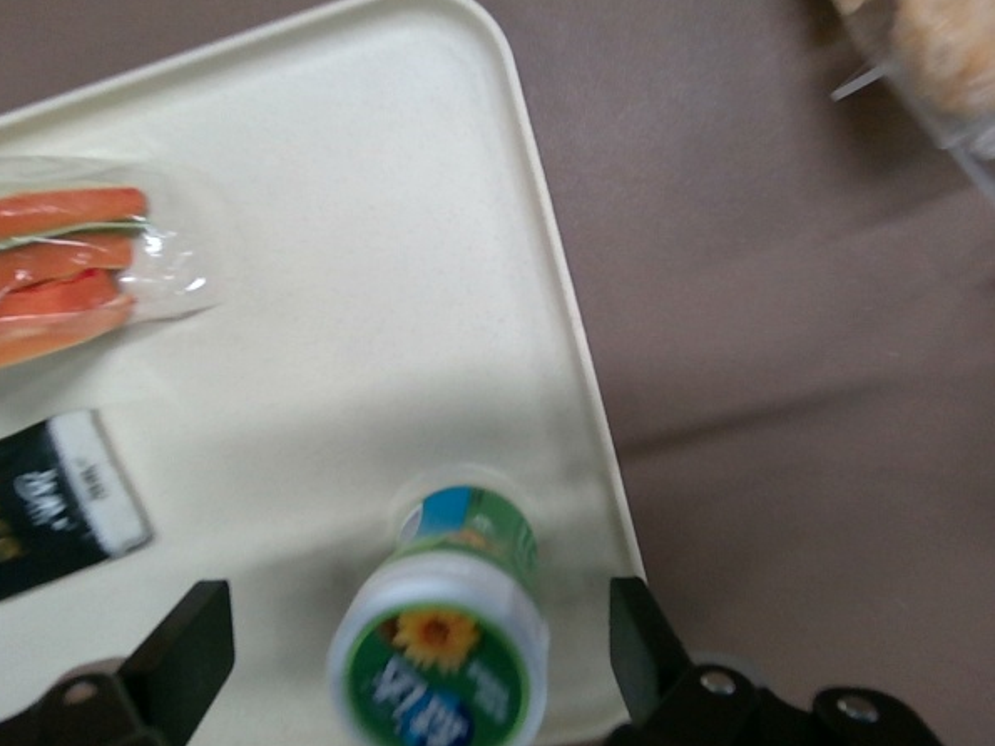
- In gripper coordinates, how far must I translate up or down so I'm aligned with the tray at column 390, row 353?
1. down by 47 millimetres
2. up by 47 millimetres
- 2. up by 47 millimetres
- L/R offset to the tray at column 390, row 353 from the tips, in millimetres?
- left by 18 millimetres
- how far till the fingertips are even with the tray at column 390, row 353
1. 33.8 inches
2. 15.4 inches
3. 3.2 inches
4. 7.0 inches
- 3. 3.2 inches
